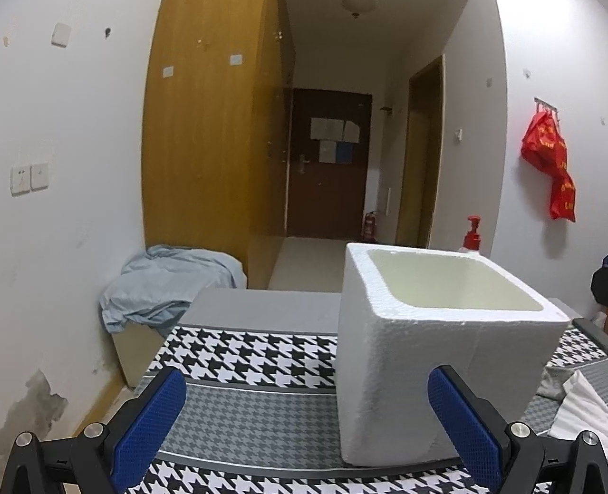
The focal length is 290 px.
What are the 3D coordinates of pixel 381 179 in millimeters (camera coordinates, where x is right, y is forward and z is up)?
(1005, 3662, 900)

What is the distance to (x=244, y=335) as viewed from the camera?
1.380ft

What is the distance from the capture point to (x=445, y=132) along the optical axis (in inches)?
73.75

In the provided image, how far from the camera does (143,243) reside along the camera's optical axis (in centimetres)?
143.3

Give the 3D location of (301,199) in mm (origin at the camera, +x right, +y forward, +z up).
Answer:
(-38, 3920, 642)

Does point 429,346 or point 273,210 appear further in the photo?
point 273,210

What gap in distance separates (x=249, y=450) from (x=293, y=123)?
388.7cm

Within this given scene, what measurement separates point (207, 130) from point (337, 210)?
281.0cm

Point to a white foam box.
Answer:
(427, 355)

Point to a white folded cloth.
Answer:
[584, 406]

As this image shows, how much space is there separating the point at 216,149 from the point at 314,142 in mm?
2622

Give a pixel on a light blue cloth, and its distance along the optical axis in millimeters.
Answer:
(166, 284), 1129 millimeters

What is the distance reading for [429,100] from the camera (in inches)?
94.82

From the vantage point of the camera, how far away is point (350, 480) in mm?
192

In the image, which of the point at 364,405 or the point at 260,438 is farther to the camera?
the point at 260,438

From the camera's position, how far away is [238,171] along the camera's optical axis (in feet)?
4.432

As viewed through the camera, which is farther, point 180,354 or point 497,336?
point 180,354

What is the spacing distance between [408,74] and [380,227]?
6.266 ft

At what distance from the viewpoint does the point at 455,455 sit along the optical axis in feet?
0.660

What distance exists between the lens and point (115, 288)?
1062mm
